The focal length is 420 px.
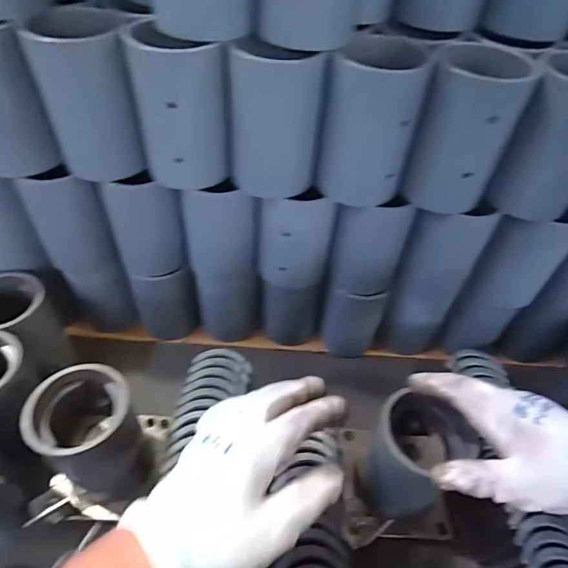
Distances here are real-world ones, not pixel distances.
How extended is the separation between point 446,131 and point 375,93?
67 millimetres

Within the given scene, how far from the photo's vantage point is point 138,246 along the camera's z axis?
47.2 cm

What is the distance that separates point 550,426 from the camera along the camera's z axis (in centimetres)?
29.2

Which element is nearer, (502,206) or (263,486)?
(263,486)

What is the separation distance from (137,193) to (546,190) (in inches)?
15.14

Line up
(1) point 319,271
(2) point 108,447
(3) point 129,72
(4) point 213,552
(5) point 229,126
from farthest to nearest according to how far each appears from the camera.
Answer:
(1) point 319,271
(2) point 108,447
(5) point 229,126
(3) point 129,72
(4) point 213,552

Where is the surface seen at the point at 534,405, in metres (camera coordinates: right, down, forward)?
(0.178, 0.086, 0.300)

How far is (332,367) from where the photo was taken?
0.66m

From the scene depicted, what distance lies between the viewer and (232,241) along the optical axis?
0.47 metres

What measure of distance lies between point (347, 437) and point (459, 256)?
0.24 m

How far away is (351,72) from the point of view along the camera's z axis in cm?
33.4

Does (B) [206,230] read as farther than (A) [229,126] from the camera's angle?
Yes

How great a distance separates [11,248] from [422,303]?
0.47 meters

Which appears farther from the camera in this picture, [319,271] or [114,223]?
[319,271]

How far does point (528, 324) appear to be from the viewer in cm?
55.7

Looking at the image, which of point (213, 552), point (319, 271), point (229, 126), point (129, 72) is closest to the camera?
point (213, 552)

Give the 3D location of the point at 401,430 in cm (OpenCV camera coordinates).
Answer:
(11.2, 14.0, 40.6)

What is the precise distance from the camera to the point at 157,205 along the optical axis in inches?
17.06

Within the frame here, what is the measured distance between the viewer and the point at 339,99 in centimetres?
35.1

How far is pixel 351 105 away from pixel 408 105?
0.05m

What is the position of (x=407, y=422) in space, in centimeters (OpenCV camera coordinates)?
(11.8, 13.2, 40.3)

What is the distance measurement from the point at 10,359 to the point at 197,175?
0.847 feet

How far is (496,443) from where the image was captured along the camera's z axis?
0.993 ft
